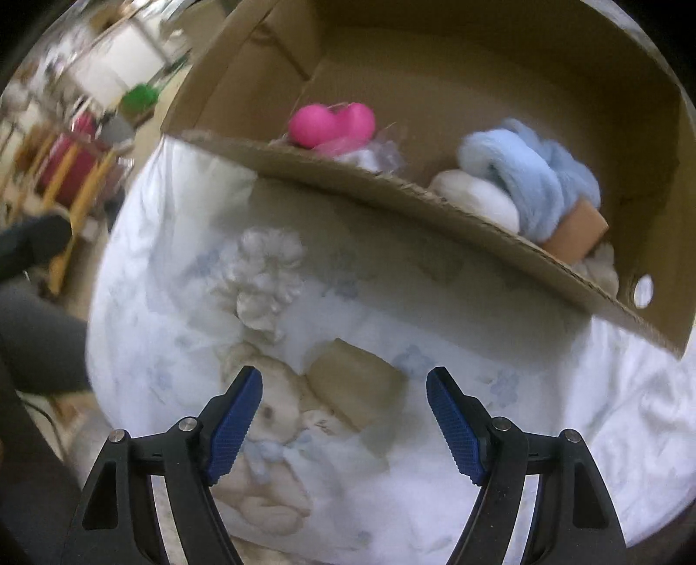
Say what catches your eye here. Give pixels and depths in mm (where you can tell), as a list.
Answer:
- tan sponge [354, 384]: 132 mm
- tan block [576, 232]

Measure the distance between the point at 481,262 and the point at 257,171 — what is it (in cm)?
16.0

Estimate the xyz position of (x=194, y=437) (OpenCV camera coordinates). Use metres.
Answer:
(-0.047, 0.042, 0.065)

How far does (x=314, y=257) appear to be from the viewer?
0.161 m

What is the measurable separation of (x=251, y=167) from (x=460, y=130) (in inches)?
5.69

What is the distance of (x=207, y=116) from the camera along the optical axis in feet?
0.368

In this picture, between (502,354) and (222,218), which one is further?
(222,218)

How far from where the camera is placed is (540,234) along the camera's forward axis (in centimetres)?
10.6

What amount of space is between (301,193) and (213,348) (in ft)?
0.382

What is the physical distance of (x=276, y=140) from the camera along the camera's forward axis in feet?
0.572

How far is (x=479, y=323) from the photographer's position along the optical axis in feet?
0.469

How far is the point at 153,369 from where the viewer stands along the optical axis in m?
0.153

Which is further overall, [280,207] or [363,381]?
[280,207]

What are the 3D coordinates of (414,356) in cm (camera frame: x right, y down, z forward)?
(3.8, 3.0, 14.4)

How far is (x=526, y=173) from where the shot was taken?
0.286 feet

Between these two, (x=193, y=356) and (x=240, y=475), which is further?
(x=193, y=356)

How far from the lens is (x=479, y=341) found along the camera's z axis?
0.461 ft

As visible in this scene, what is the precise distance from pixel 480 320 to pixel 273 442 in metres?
0.141
